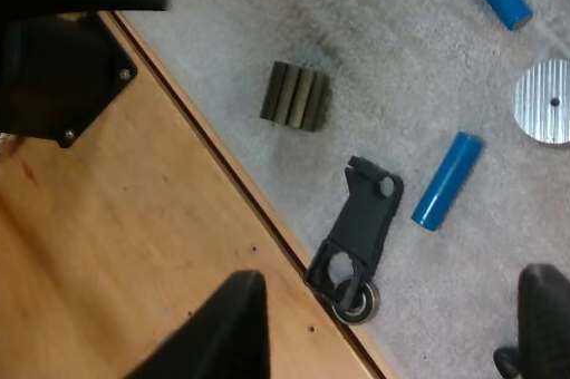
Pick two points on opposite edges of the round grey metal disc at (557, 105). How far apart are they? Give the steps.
Physical size ≈ 5.1 cm
Edges: (557, 59), (557, 145)
Apparent size = 145 - 59 = 86 px
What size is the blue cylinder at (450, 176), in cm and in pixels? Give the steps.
Physical size ≈ 6.5 cm
Edges: (422, 226), (473, 137)
Apparent size = sqrt((473 - 422)^2 + (226 - 137)^2) = 103 px
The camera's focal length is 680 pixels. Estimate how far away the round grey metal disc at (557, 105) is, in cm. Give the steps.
Depth = focal length * physical size / apparent size = 680 * 5.1 / 86 = 40.3 cm
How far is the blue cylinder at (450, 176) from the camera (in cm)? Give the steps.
Depth = focal length * physical size / apparent size = 680 * 6.5 / 103 = 42.9 cm
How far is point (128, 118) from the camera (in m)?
0.546
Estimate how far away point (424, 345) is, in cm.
43.3
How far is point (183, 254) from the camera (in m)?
0.508
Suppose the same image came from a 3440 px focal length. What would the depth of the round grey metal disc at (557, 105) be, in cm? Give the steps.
Depth = focal length * physical size / apparent size = 3440 * 5.1 / 86 = 204.0 cm
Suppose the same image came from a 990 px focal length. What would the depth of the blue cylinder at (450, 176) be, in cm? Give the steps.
Depth = focal length * physical size / apparent size = 990 * 6.5 / 103 = 62.5 cm
